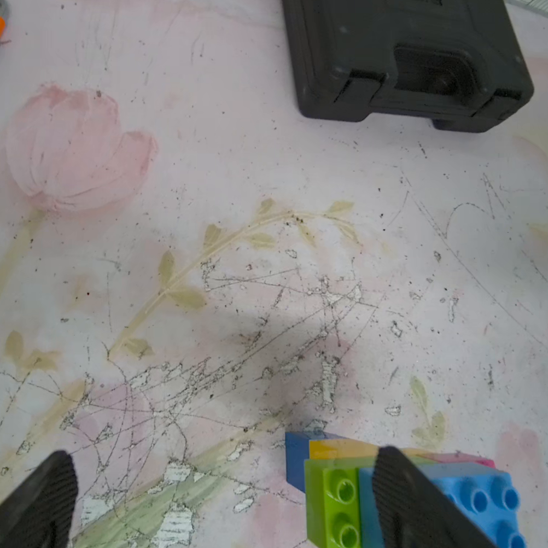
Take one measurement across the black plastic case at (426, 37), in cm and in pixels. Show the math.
Actual span ~ 22.8 cm
Opposite edges: (288, 37), (515, 37)
Apparent span = 515 - 288 = 227 px
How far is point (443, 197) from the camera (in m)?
0.38
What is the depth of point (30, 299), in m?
0.26
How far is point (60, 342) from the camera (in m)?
0.25
